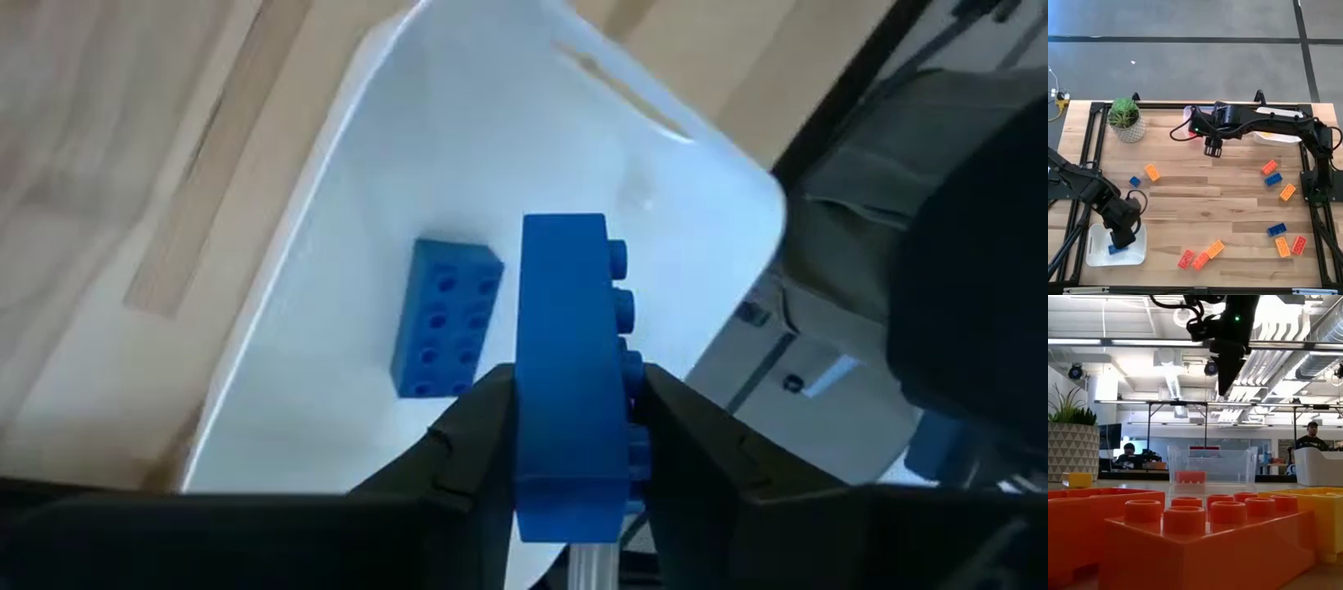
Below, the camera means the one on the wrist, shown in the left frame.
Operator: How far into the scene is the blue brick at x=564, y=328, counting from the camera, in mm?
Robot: 100 mm
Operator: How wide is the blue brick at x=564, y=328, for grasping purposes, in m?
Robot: 0.023 m
